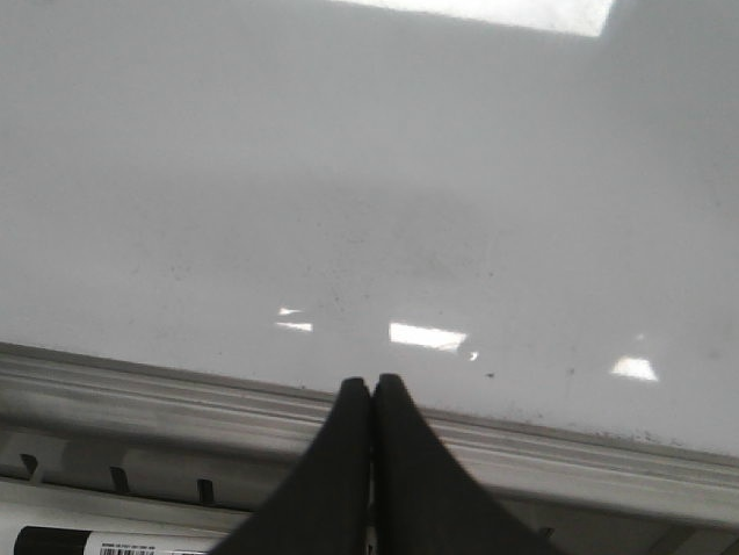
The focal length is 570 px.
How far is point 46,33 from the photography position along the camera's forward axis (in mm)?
167

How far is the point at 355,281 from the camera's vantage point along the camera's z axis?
16.5 centimetres

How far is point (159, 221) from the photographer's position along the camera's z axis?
166 mm

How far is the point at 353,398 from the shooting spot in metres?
0.102

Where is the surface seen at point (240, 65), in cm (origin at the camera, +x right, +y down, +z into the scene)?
(-3.8, -6.2, 16.6)

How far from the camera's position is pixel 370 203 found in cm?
16.5

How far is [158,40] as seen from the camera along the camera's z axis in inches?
6.58

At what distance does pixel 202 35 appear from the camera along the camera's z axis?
0.547 ft

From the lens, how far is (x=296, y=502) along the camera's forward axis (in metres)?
0.072

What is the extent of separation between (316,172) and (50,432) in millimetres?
101

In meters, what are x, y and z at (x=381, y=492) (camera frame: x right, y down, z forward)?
(0.002, 0.034, 0.090)

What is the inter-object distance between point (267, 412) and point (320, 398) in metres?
0.015

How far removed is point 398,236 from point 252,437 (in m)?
0.068

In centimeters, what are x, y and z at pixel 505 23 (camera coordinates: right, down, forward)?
(3.9, -7.3, 16.3)

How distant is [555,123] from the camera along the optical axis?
16.4 centimetres

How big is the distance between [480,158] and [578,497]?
0.096 m

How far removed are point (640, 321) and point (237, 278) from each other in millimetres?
116

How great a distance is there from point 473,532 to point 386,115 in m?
0.126
